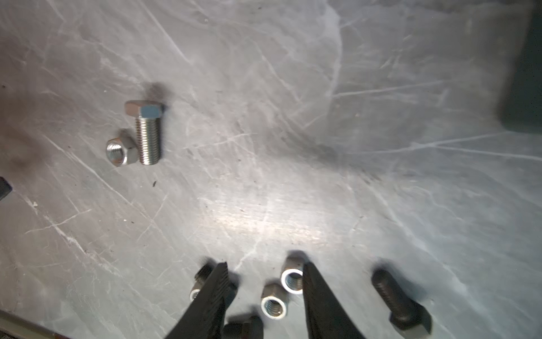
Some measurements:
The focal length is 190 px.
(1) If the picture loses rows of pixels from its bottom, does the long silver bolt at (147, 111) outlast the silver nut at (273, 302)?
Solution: yes
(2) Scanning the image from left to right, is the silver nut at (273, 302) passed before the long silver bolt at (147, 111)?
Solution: no
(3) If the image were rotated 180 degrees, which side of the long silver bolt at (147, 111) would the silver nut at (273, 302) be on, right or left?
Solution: left
